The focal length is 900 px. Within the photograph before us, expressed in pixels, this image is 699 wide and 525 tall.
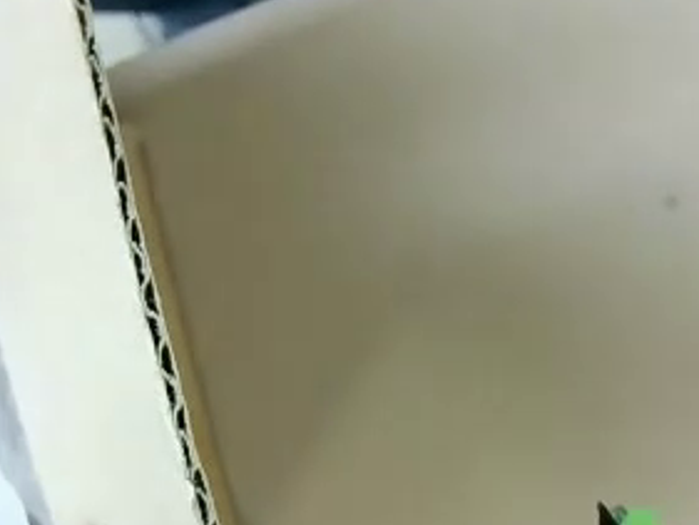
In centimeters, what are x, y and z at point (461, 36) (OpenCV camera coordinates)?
(3.4, -6.9, 27.2)

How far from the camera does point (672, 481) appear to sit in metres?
0.266

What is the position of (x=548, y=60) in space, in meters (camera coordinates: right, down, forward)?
(0.060, -0.061, 0.266)

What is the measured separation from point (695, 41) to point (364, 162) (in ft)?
0.357

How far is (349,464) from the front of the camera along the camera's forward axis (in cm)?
28.9

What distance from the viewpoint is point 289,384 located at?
0.291 metres

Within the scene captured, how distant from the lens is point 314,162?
0.284 m

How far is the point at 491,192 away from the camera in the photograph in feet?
0.896

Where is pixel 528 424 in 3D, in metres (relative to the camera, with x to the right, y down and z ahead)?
(0.056, 0.050, 0.275)

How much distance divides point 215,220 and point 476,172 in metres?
0.085

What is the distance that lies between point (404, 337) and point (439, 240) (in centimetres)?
3.2

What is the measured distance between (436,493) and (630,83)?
0.464 ft

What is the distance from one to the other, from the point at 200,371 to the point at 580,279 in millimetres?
127

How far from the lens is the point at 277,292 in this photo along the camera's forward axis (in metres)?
0.290

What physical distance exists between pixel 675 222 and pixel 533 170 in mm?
46

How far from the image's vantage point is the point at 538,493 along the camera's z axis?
0.905ft

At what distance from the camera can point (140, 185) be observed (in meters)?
0.299

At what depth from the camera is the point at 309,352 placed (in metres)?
0.289
